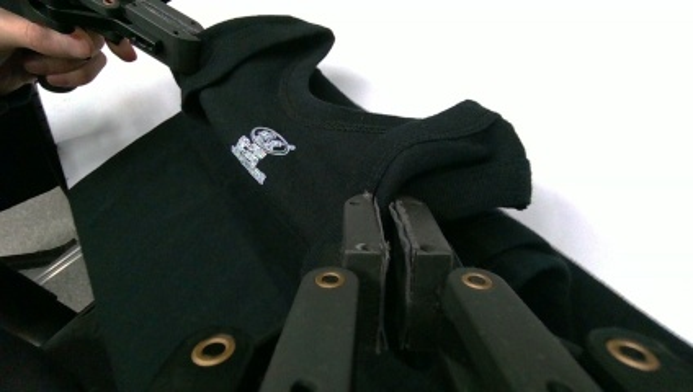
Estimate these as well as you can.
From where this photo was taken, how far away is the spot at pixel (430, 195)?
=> 99 millimeters
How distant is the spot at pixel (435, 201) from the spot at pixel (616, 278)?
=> 114 millimeters
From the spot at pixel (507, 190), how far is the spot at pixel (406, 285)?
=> 43 millimeters
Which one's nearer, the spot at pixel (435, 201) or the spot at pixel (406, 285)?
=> The spot at pixel (406, 285)
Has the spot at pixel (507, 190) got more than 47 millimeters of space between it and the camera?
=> Yes
